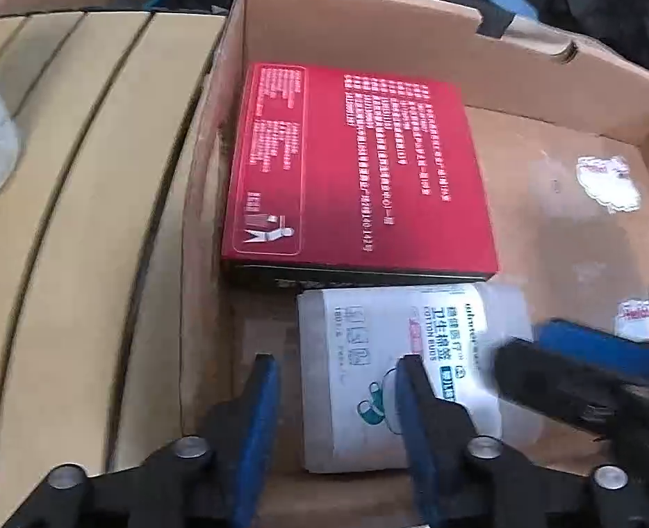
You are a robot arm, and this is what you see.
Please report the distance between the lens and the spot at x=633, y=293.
Approximately 207 millimeters.
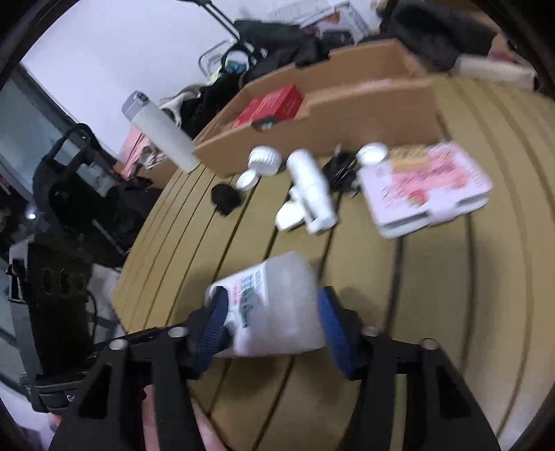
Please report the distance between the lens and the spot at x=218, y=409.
Approximately 138 millimeters.
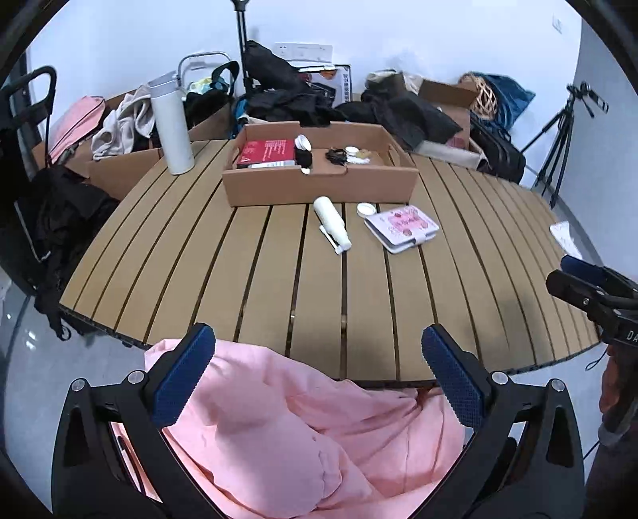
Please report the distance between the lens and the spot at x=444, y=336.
Approximately 87 millimeters.
